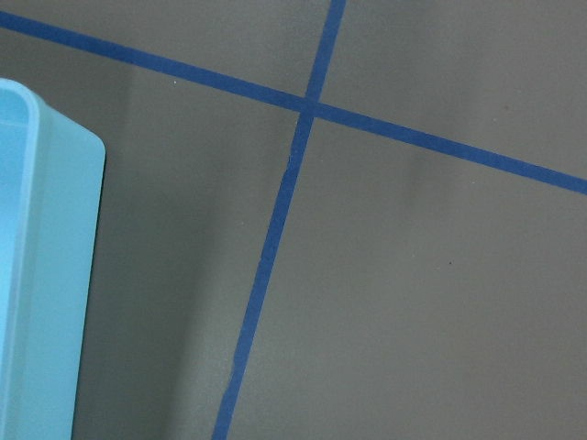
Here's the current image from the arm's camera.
range to the light blue bin at 38,275: 207 mm.
measured depth of the point at 198,301: 296 mm.
closer one (the point at 43,259, the point at 221,270): The point at 43,259.
the point at 415,126 depth: 299 mm.
the point at 516,22 depth (from camera): 299 mm.
the point at 163,404 camera distance: 298 mm.
